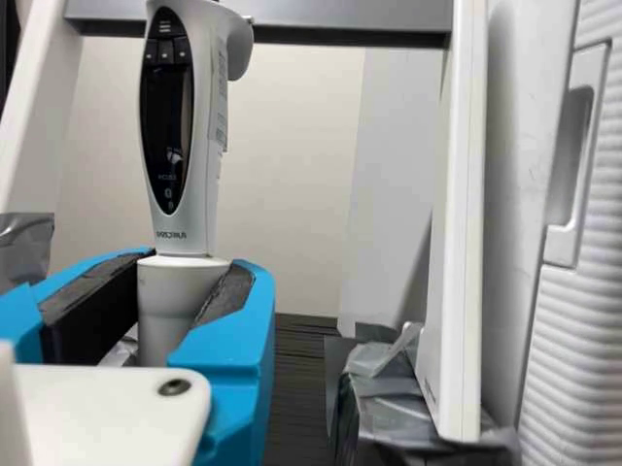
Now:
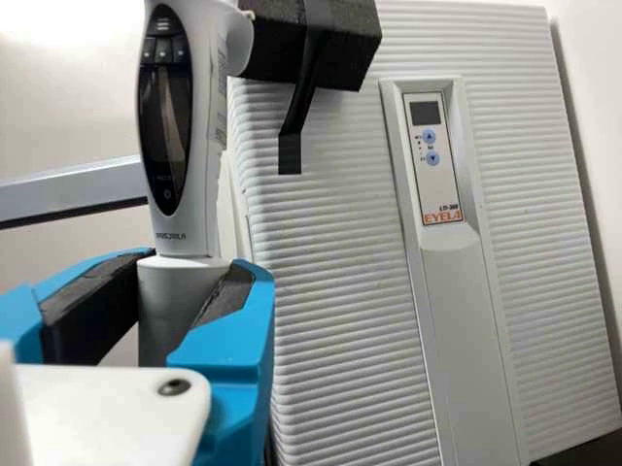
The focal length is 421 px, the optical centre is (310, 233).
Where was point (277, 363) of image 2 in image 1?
[598, 339]
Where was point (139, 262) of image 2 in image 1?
on the gripper
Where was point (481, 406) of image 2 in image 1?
out of view
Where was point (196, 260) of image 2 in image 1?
moved
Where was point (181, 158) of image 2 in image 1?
moved
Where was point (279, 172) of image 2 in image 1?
out of view
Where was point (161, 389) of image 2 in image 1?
on the gripper
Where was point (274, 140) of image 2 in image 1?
out of view
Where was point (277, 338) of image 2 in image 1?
[606, 300]
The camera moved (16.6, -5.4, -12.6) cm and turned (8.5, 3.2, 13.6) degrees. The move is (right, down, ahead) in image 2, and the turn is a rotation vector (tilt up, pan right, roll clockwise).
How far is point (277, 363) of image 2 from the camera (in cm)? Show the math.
Same point in image 1: (598, 339)
Lens distortion: small
Corrected for the turn = (598, 339) rotated by (-8.5, -3.2, -13.6) degrees = (598, 333)
Shift in x = 598 - 277 = 321 px
Pixels from centre = 598 - 310 = 288 px
Depth = (focal length × move right - pixels from centre × move ahead) / shift = (421 × 16.6 - 288 × (-12.6)) / 321 = (6988.6 - (-3628.8)) / 321 = 10617.4 / 321 = 33.1 cm
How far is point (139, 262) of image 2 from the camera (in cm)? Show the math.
Same point in image 1: it moves with the camera, so can't triangulate
Depth by eye ≈ 11.8 cm
